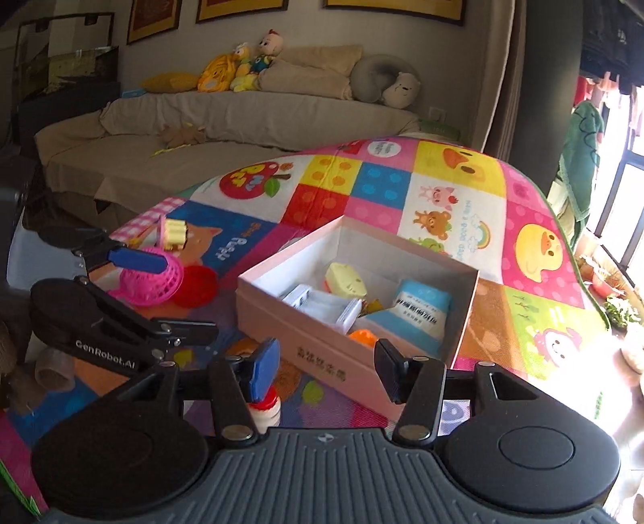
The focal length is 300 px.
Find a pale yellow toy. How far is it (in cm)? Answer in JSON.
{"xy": [345, 280], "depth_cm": 35.3}
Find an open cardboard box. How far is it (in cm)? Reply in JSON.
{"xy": [322, 359], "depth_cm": 24.6}
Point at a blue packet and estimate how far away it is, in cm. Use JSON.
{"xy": [421, 308], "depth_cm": 29.5}
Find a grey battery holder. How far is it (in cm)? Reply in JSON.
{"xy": [322, 304], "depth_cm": 32.7}
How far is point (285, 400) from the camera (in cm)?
24.5
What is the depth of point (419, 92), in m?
1.172
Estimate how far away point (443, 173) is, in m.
0.553
